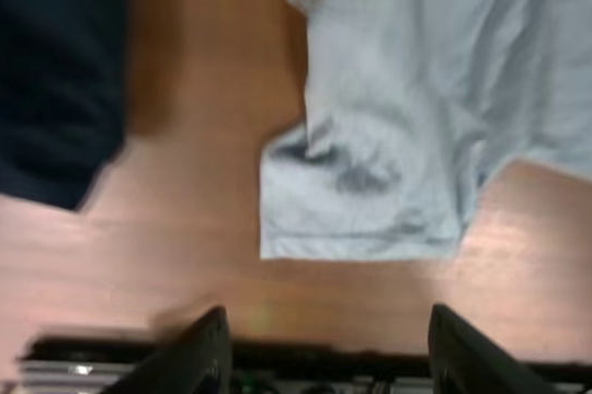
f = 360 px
Move the jaws to point at the dark navy garment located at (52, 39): how far each way? Report lengths in m. Answer in JSON. Positive means left and down. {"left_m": 0.14, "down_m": -0.07}
0.09 meters forward along the gripper axis — would that still leave it short of the dark navy garment? Answer in JSON. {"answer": true}
